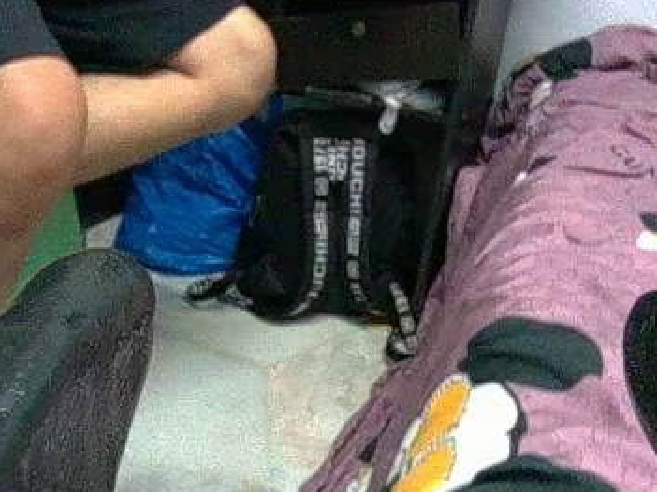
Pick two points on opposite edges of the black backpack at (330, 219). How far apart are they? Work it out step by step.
True size ~ 38.5 cm
Edges: (303, 315), (366, 94)
Size in the image = sqrt((366 - 303)**2 + (315 - 94)**2) = 230 px
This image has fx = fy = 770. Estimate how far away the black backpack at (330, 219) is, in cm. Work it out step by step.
Depth = focal length * true size / size in the image = 770 * 38.5 / 230 = 128.9 cm
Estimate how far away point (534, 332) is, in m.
0.530
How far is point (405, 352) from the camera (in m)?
1.236
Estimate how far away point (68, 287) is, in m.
0.084
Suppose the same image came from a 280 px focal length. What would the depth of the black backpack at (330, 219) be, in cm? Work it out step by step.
Depth = focal length * true size / size in the image = 280 * 38.5 / 230 = 46.9 cm
